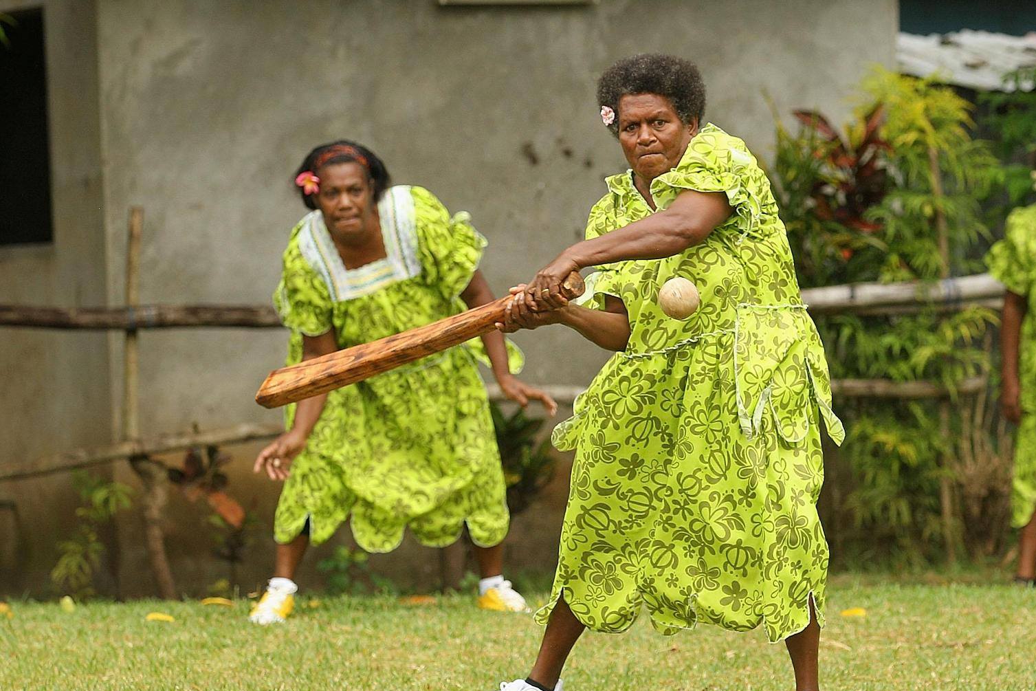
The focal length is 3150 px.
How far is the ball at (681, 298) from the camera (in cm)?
705.9
